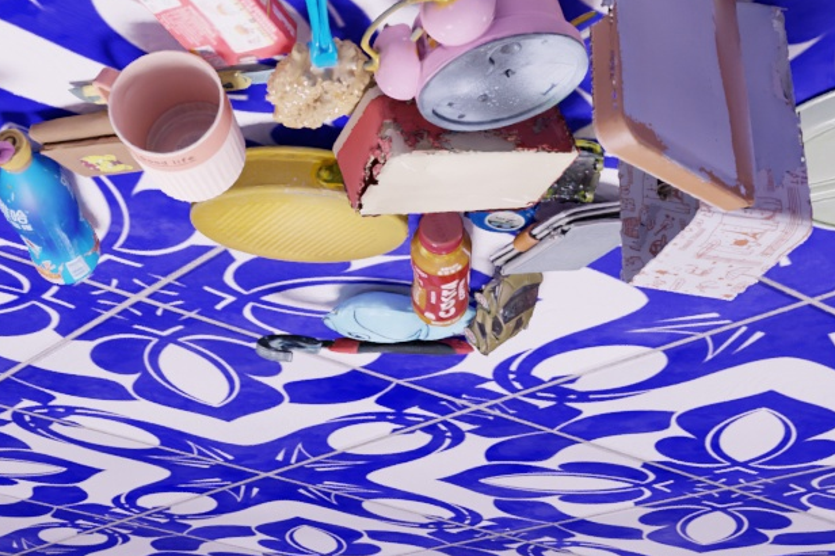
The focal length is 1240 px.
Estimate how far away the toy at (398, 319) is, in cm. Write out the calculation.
Edge pixels: (324, 316), (473, 315)
Actual size ≈ 15.5 cm
Apparent size = √((473 - 324)² + (316 - 315)²) = 149 px
Depth = focal length · actual size / apparent size = 1240 · 15.5 / 149 = 129.0 cm
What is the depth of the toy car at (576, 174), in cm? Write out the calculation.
Edge pixels: (595, 139), (560, 202)
Actual size ≈ 5.8 cm
Apparent size = √((595 - 560)² + (202 - 139)²) = 72 px
Depth = focal length · actual size / apparent size = 1240 · 5.8 / 72 = 99.9 cm
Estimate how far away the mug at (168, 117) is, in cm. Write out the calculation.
Edge pixels: (145, 54), (208, 200)
Actual size ≈ 11.8 cm
Apparent size = √((208 - 145)² + (200 - 54)²) = 159 px
Depth = focal length · actual size / apparent size = 1240 · 11.8 / 159 = 92.0 cm
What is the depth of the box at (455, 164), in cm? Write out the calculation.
Edge pixels: (333, 149), (566, 173)
Actual size ≈ 17.3 cm
Apparent size = √((566 - 333)² + (173 - 149)²) = 234 px
Depth = focal length · actual size / apparent size = 1240 · 17.3 / 234 = 91.7 cm
